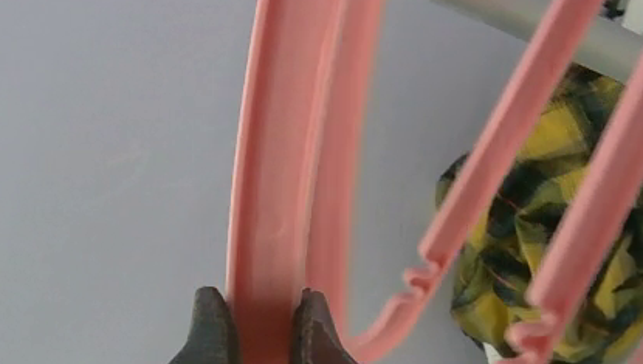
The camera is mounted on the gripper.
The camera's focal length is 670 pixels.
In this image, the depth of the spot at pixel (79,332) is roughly 0.678m.
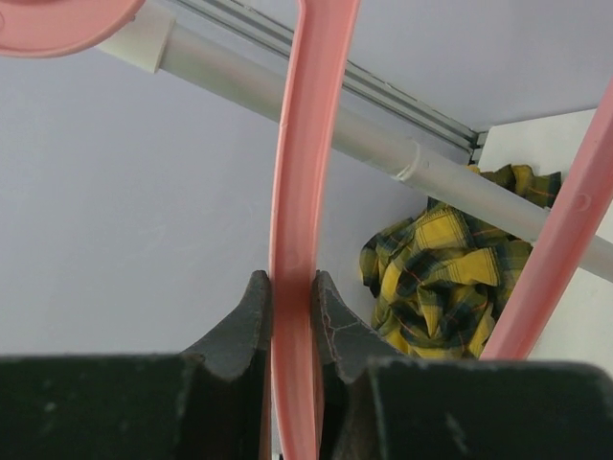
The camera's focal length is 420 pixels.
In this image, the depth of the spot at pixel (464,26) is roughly 0.485m.
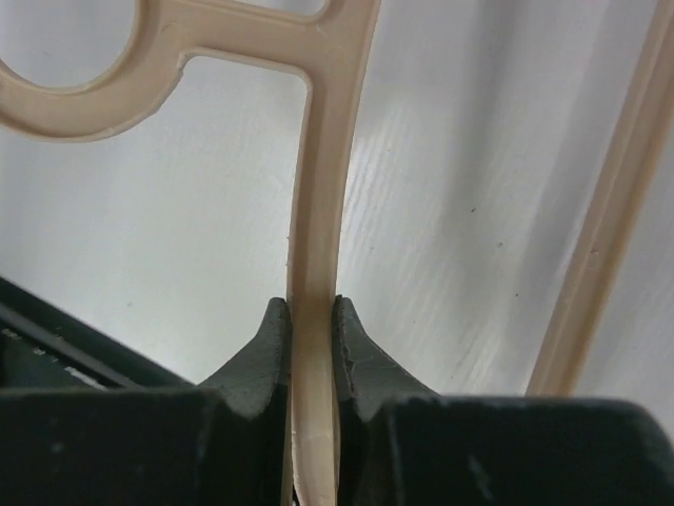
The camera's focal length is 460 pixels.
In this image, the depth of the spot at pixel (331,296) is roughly 0.135m.
